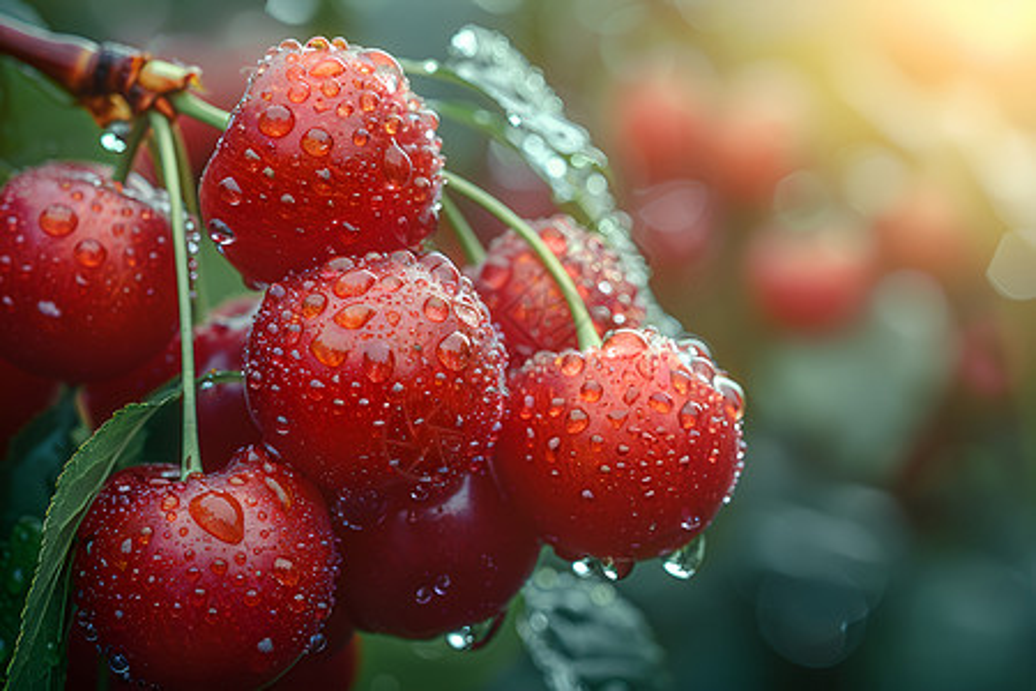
the green stem seen at [185, 295] size along longest axis ... 3cm.
breadth of the cherry seen at [376, 371] ... 2cm.
the green leaf seen at [542, 141] range from camera ... 19cm.
